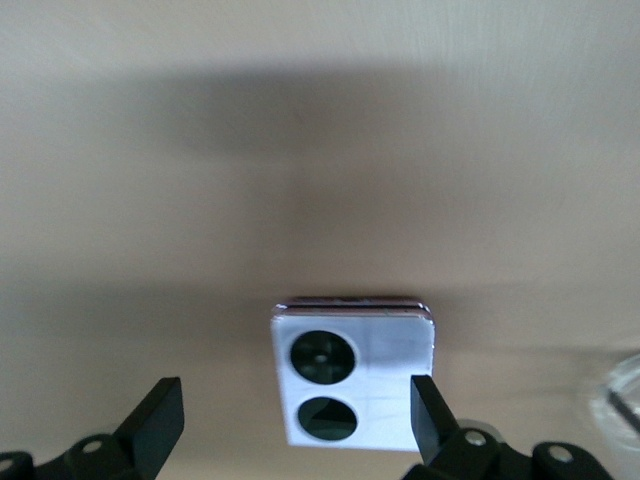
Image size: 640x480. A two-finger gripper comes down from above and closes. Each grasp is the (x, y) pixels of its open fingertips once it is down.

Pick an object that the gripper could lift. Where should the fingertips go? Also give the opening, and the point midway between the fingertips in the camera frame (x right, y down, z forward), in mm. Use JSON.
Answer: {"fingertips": [[264, 370], [425, 375]], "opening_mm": 83, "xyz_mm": [11, 68, 200]}

